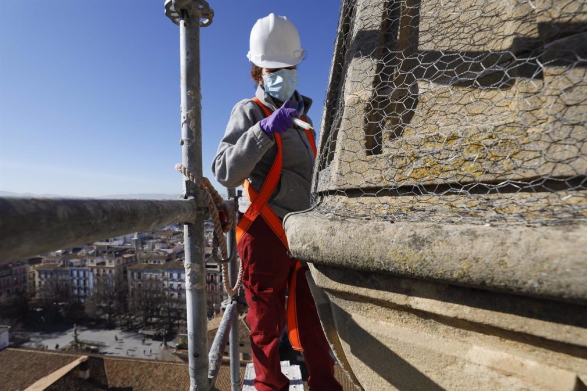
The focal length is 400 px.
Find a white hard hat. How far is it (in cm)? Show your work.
Position in the image: (275, 43)
Edges: (254, 24), (297, 63)
Apparent size = sqrt((297 - 254)^2 + (63 - 24)^2) = 58 px
Physical size ≈ 26.0 cm
Depth = focal length * physical size / apparent size = 400 * 26.0 / 58 = 179.3 cm
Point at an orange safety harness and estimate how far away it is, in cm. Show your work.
Position in the image: (274, 222)
Edges: (256, 97), (293, 347)
Apparent size = sqrt((293 - 256)^2 + (347 - 97)^2) = 253 px
Physical size ≈ 106.5 cm
Depth = focal length * physical size / apparent size = 400 * 106.5 / 253 = 168.4 cm
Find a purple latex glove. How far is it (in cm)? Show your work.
Position in the image: (279, 119)
Edges: (265, 131), (294, 108)
Apparent size = sqrt((294 - 265)^2 + (131 - 108)^2) = 37 px
Physical size ≈ 14.5 cm
Depth = focal length * physical size / apparent size = 400 * 14.5 / 37 = 156.8 cm
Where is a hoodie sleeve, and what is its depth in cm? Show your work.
Position in the image: (240, 146)
Edges: (227, 186), (254, 102)
Apparent size = sqrt((254 - 227)^2 + (186 - 102)^2) = 88 px
Physical size ≈ 35.3 cm
Depth = focal length * physical size / apparent size = 400 * 35.3 / 88 = 160.5 cm
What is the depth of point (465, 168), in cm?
97.7
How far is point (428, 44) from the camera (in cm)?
114.5
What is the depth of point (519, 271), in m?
0.78
